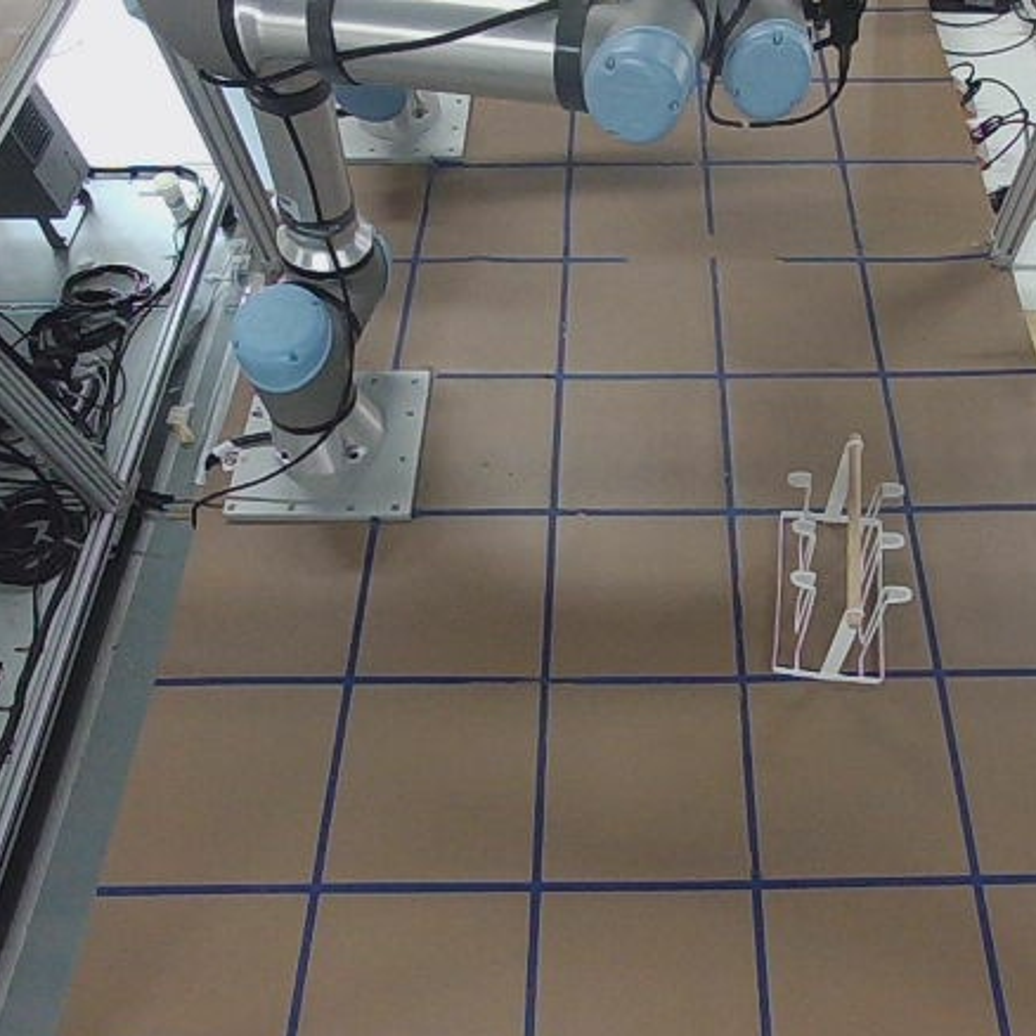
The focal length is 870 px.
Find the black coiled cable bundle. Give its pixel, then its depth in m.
(22, 538), 1.988 m
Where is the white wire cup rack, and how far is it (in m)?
(826, 604), 1.105 m
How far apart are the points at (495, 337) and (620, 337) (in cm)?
19.3
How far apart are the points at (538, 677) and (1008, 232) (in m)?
0.997
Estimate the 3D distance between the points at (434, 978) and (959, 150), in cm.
154.3
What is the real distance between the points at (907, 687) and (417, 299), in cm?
93.4
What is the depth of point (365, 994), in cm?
89.6
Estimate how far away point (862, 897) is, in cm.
93.7
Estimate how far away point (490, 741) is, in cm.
102.6
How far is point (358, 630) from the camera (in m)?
1.096
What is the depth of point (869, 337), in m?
1.340
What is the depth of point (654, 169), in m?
1.538
